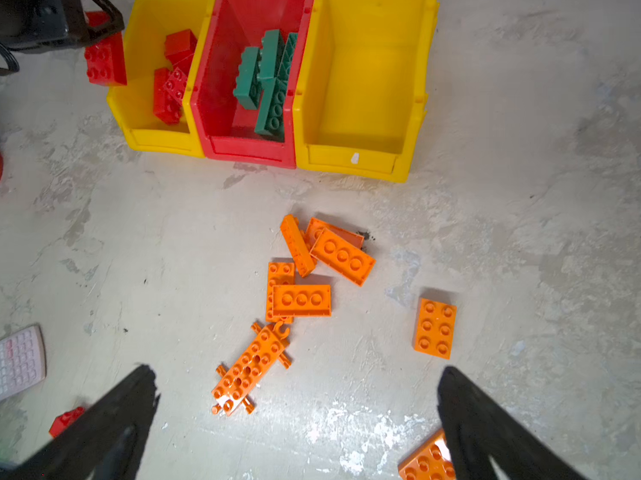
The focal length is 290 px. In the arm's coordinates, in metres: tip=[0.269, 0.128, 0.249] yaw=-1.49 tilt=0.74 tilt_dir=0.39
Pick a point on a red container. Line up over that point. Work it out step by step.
Red container: pixel (254, 9)
Where the gripper would land: (350, 325)
Offset right in the picture ≈ -0.092 m
Offset up in the picture ≈ 0.343 m
Picture right, in the arm's axes = (cos(yaw), sin(yaw)) = (cos(-1.49), sin(-1.49)) = (0.081, -0.997)
Picture up, in the arm's axes = (-sin(yaw), cos(yaw)) = (0.997, 0.081)
Move = offset right × picture right + offset up × picture up = -0.092 × (0.081, -0.997) + 0.343 × (0.997, 0.081) = (0.335, 0.120) m
Target = tip + move = (0.269, 0.128) + (0.335, 0.120) = (0.604, 0.248) m
Distance to move = √(0.335² + 0.120²) = 0.356 m
Lined up to begin with (within 0.02 m)? 0.356 ≥ 0.02, so no
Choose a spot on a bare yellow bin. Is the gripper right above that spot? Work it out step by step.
Bare yellow bin: pixel (359, 102)
Where the gripper would land: (350, 325)
Offset right in the picture ≈ 0.024 m
Offset up in the picture ≈ 0.244 m
Picture right, in the arm's axes = (cos(yaw), sin(yaw)) = (cos(-1.49), sin(-1.49)) = (0.081, -0.997)
Picture up, in the arm's axes = (-sin(yaw), cos(yaw)) = (0.997, 0.081)
Move = offset right × picture right + offset up × picture up = 0.024 × (0.081, -0.997) + 0.244 × (0.997, 0.081) = (0.245, -0.004) m
Target = tip + move = (0.269, 0.128) + (0.245, -0.004) = (0.514, 0.124) m
Distance to move = √(0.245² + (-0.004)²) = 0.245 m
Lined up (within 0.02 m)? 0.245 ≥ 0.02, so no
